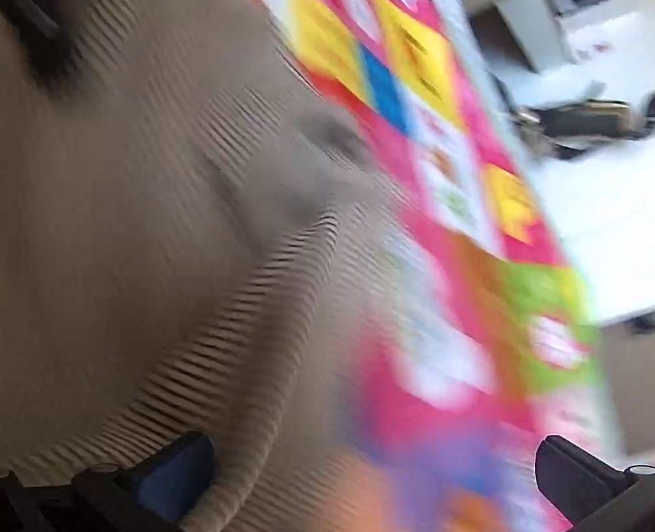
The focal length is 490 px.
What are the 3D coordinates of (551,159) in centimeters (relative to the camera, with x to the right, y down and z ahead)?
(98.2, -49.7, 202.1)

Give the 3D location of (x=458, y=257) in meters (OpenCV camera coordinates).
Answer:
(0.126, -0.010, 0.467)

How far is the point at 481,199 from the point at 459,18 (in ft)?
2.40

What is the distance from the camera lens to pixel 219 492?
0.12 metres

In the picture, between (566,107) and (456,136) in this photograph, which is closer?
(456,136)

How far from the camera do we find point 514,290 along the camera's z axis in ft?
2.09

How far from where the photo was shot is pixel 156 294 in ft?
0.56

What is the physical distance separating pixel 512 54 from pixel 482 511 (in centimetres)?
217.7

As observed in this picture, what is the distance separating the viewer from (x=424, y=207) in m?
0.45

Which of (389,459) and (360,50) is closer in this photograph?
(389,459)

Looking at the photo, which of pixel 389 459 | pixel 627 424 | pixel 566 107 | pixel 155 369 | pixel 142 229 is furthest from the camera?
pixel 627 424

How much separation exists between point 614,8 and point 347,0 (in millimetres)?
1968

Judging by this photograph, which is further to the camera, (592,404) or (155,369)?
(592,404)

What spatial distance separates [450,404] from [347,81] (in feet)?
0.90

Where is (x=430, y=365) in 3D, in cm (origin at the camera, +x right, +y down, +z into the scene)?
(7.3, 7.0, 34.1)

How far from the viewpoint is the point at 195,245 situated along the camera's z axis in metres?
0.19

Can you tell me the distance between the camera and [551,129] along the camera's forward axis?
5.331ft

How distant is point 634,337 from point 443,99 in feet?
7.28

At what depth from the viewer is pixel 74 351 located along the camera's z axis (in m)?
0.14

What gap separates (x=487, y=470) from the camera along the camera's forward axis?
0.36 meters

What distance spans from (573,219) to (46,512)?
2.23 meters

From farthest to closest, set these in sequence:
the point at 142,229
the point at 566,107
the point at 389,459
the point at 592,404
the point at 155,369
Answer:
the point at 566,107 > the point at 592,404 > the point at 389,459 > the point at 142,229 > the point at 155,369

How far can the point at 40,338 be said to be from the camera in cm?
13.5
